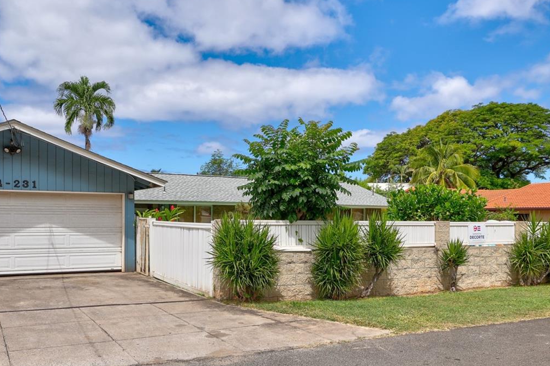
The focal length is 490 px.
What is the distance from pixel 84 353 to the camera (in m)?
5.63

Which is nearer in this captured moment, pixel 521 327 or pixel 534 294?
pixel 521 327

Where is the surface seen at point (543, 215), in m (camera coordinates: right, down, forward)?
(14.46, 1.81, 27.22)

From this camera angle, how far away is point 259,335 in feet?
22.2

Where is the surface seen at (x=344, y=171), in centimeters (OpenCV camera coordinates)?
(142, -22, 1016)

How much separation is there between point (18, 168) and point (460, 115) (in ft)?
141

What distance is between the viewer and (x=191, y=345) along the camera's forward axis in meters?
6.15

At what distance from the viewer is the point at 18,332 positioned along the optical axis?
6.48m

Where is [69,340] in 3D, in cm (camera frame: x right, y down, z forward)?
(-272, 209, 617)

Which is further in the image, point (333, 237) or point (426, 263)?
point (426, 263)

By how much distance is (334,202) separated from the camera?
34.1 feet

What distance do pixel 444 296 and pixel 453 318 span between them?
8.91ft

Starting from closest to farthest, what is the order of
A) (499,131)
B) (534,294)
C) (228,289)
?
(228,289) → (534,294) → (499,131)

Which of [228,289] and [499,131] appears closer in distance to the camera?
[228,289]

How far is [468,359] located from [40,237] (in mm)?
10960

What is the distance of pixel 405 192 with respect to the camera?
14.7 metres

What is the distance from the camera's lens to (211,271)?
959 cm

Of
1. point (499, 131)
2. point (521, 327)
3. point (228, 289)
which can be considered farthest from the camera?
point (499, 131)

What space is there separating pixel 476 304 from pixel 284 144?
5035mm

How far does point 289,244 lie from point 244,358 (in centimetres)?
436

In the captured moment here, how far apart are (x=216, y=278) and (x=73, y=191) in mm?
5765

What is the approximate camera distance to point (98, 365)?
520cm

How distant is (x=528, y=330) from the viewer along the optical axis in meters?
7.50
